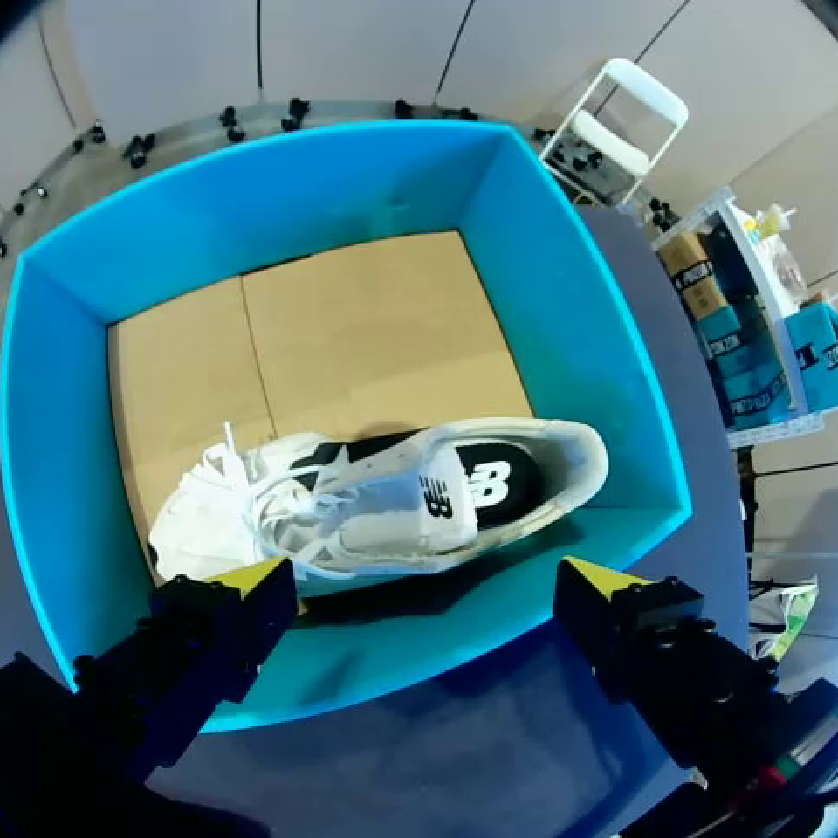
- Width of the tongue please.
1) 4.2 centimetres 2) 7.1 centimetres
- 1)
